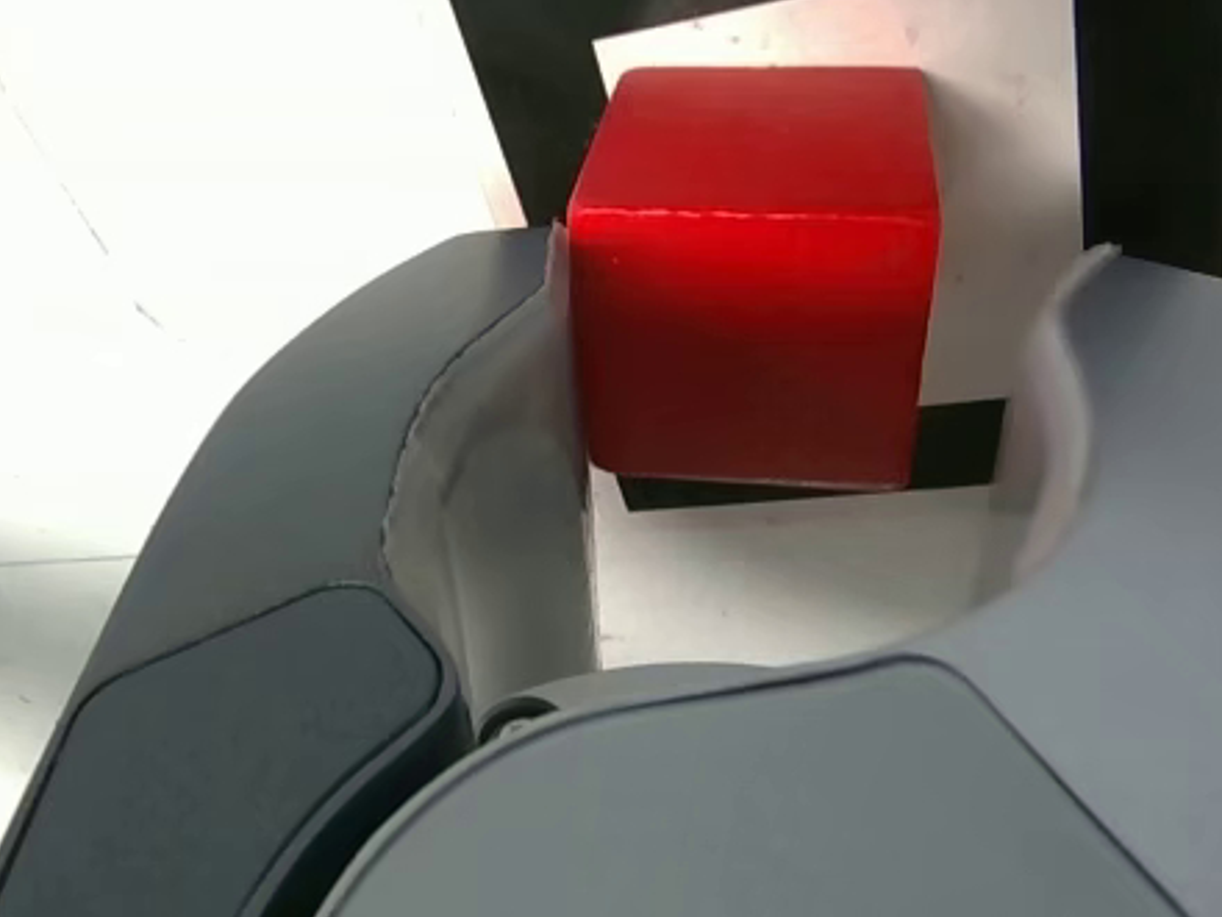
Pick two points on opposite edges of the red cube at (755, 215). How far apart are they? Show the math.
Actual span: about 5.4 cm
Endpoints: (746, 480), (760, 69)
Span in pixels = sqrt((760 - 746)^2 + (480 - 69)^2) = 411 px
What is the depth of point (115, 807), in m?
0.06
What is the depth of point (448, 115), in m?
0.16
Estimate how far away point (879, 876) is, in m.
0.05
